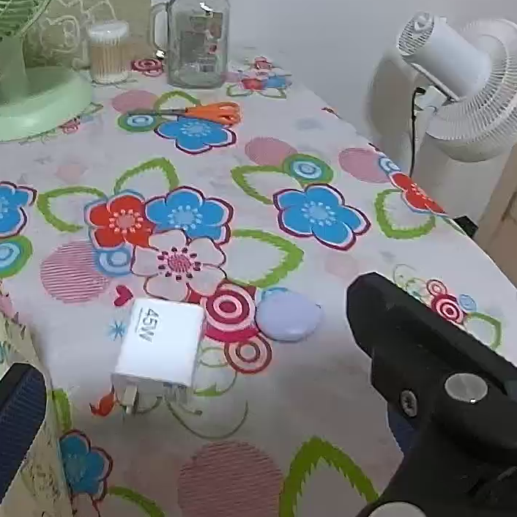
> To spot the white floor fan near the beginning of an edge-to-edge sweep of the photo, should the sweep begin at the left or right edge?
Right.
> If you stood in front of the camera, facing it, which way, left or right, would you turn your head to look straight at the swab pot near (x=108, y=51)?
Right.
